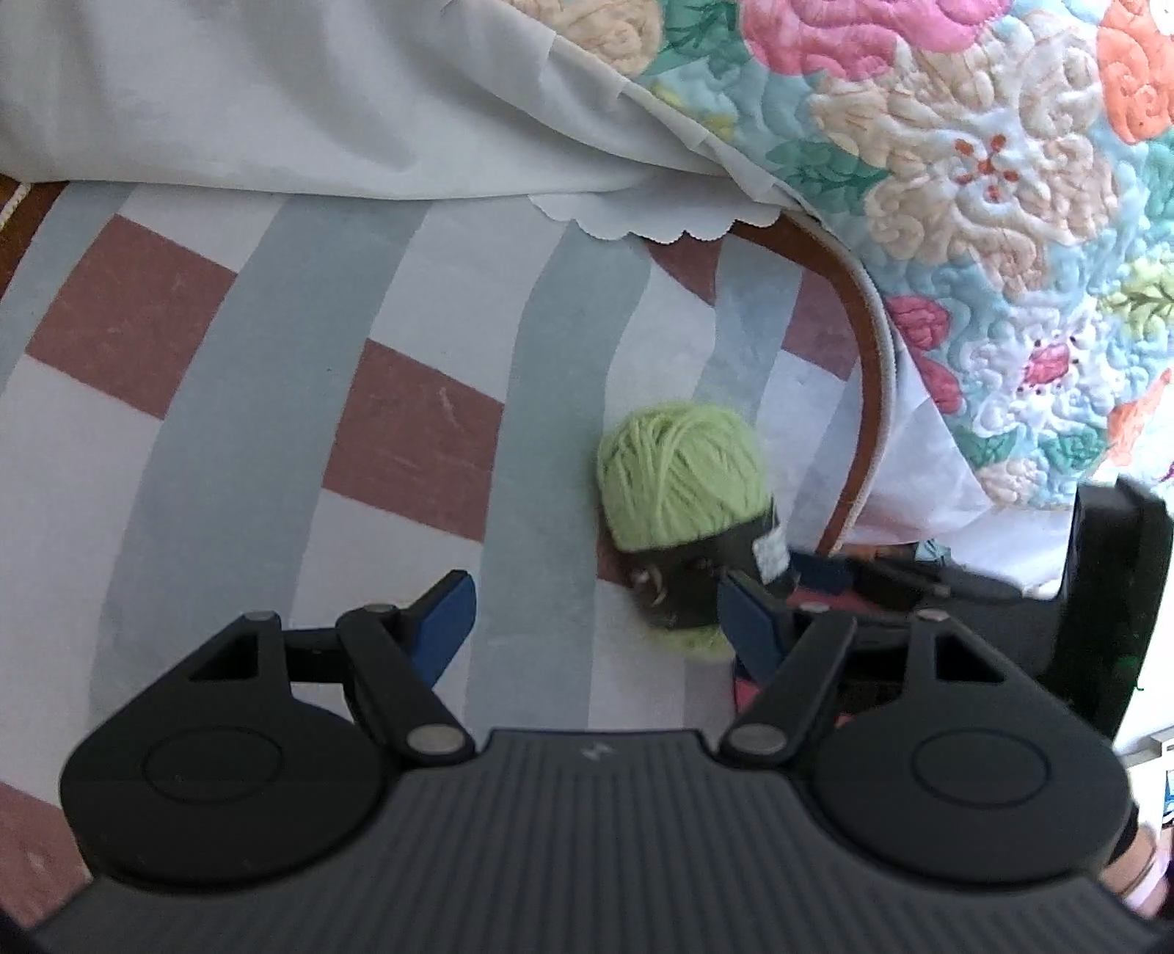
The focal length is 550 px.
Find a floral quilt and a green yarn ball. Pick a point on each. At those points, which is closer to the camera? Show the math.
Floral quilt: at (988, 150), depth ≈ 18.0 cm
Green yarn ball: at (679, 472), depth ≈ 23.1 cm
Depths: 18.0 < 23.1
Closer: floral quilt
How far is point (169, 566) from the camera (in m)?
0.132
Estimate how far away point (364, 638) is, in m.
0.084
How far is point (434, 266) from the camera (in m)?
0.242
